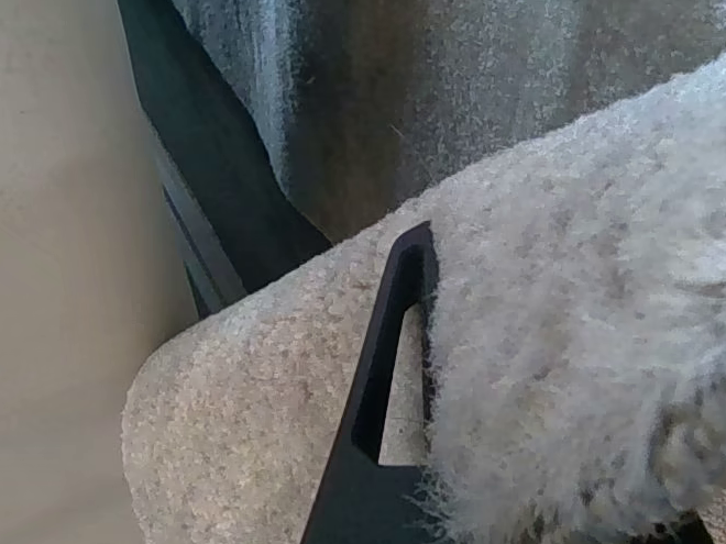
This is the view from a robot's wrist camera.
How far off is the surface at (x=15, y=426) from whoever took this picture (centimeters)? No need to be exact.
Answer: around 25 centimeters
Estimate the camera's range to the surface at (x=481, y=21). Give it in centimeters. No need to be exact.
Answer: around 25 centimeters
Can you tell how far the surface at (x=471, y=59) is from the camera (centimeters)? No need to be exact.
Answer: around 26 centimeters
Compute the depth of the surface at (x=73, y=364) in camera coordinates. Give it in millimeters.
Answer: around 246 millimeters
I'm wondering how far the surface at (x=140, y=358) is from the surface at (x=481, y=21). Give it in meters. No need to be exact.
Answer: around 0.17 meters
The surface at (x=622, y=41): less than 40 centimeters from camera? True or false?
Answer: true
